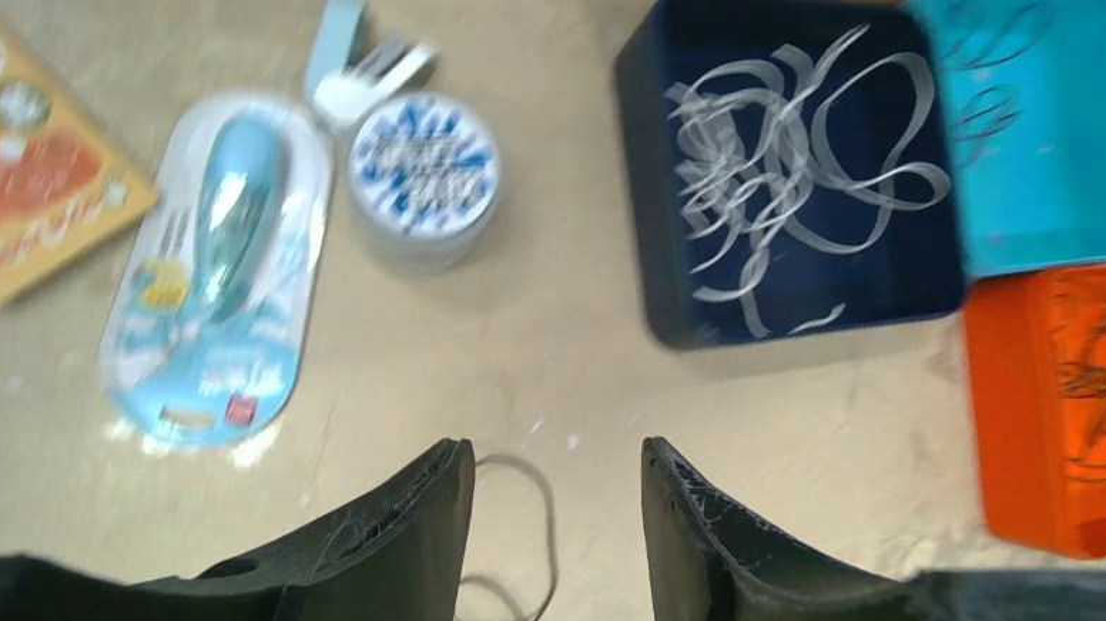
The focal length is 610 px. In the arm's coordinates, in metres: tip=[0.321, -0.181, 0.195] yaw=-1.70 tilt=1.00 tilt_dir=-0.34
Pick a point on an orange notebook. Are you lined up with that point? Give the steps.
Orange notebook: at (64, 191)
Where the gripper would land if lowered straight down: (463, 439)
Gap right in the picture ≈ -0.175 m
Gap up in the picture ≈ 0.104 m
Picture right, in the arm's axes = (cos(yaw), sin(yaw)) = (cos(-1.70), sin(-1.70)) = (-0.129, -0.992)
Picture up, in the arm's axes = (-sin(yaw), cos(yaw)) = (0.992, -0.129)
Move = gap right × picture right + gap up × picture up = -0.175 × (-0.129, -0.992) + 0.104 × (0.992, -0.129) = (0.126, 0.160) m
New position = tip + move = (0.321, -0.181) + (0.126, 0.160) = (0.447, -0.021) m
Distance to move = √(0.126² + 0.160²) = 0.204 m
Lined up (within 0.02 m)? 0.204 ≥ 0.02, so no
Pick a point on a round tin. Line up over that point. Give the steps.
Round tin: at (421, 153)
Where the gripper would land if lowered straight down: (463, 439)
Gap right in the picture ≈ -0.030 m
Gap up in the picture ≈ 0.117 m
Picture right, in the arm's axes = (cos(yaw), sin(yaw)) = (cos(-1.70), sin(-1.70)) = (-0.129, -0.992)
Picture up, in the arm's axes = (-sin(yaw), cos(yaw)) = (0.992, -0.129)
Move = gap right × picture right + gap up × picture up = -0.030 × (-0.129, -0.992) + 0.117 × (0.992, -0.129) = (0.120, 0.015) m
New position = tip + move = (0.321, -0.181) + (0.120, 0.015) = (0.441, -0.166) m
Distance to move = √(0.120² + 0.015²) = 0.121 m
Lined up already (within 0.02 m)? 0.121 ≥ 0.02, so no
